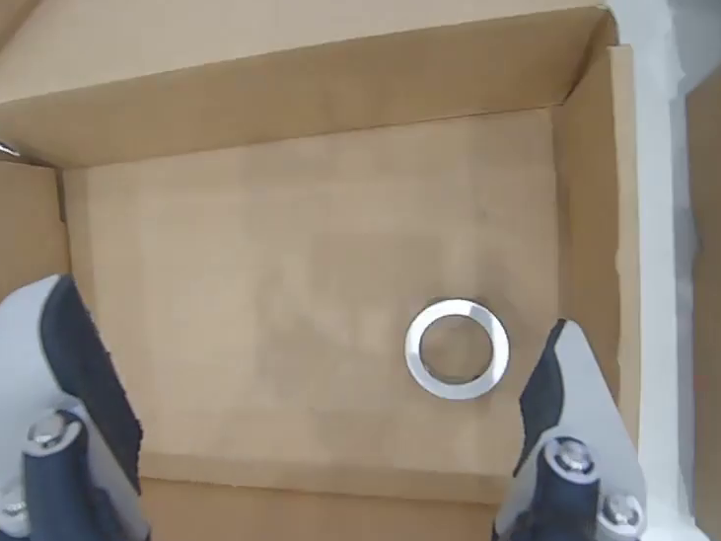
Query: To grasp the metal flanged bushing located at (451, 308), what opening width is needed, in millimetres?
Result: About 49 mm
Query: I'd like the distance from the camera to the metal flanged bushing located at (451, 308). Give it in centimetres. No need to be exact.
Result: About 23 cm
